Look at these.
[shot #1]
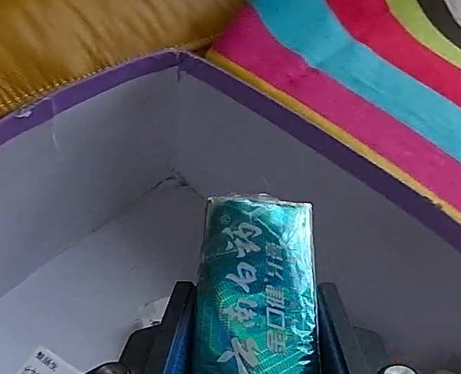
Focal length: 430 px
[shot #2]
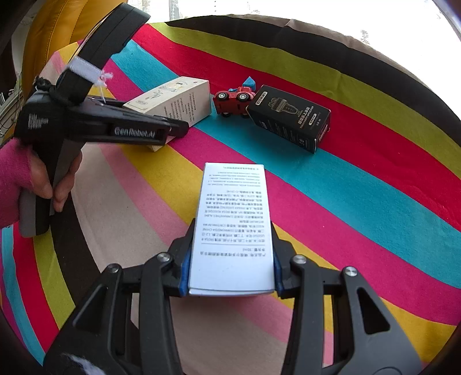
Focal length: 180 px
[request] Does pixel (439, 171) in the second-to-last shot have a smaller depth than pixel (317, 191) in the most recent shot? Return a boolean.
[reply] false
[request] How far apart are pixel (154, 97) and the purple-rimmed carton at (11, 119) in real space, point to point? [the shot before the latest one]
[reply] ~9.8 cm
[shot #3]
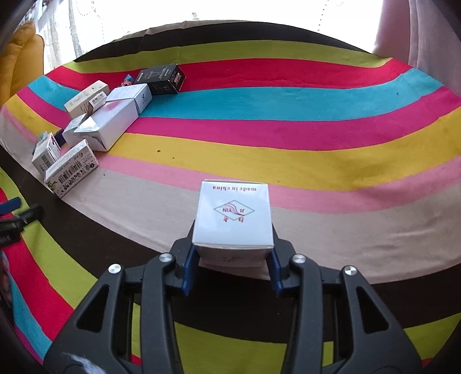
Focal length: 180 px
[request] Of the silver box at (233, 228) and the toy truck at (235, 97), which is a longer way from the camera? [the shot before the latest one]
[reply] the toy truck
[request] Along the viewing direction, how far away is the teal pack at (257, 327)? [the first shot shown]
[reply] ~11.0 cm
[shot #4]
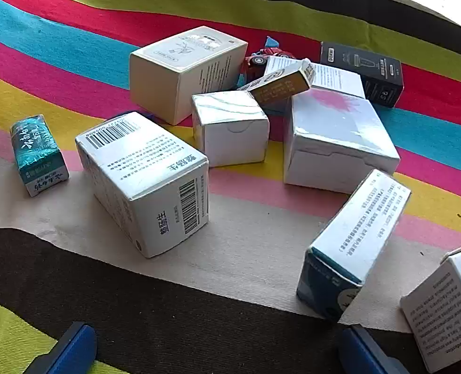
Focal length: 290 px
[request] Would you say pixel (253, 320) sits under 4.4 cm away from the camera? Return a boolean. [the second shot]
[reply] false
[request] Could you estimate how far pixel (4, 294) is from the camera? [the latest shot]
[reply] ~12.0 cm
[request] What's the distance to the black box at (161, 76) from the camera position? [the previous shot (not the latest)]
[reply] ~22.4 cm
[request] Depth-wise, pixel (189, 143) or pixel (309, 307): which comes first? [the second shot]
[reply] pixel (309, 307)
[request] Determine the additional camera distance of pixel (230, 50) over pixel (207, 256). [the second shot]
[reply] ~15.2 cm
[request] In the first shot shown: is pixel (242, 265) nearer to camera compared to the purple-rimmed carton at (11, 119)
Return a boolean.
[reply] true
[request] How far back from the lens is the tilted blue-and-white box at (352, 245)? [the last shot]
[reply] ~10.7 cm
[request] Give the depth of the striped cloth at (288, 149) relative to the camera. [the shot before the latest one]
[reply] ~16.8 cm
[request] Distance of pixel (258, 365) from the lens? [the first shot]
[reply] ~10.3 cm
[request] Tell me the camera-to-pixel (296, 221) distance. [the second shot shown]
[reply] ~13.3 cm
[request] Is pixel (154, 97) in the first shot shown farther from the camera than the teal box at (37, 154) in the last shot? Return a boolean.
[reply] true
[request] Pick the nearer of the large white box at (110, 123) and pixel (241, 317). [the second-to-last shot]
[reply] pixel (241, 317)
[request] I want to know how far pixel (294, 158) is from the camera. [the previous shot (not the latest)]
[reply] ~16.2 cm
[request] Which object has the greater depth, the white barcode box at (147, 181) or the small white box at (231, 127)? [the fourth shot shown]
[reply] the small white box
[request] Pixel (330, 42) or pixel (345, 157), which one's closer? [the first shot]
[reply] pixel (345, 157)
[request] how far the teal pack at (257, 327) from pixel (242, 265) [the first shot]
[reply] ~1.9 cm
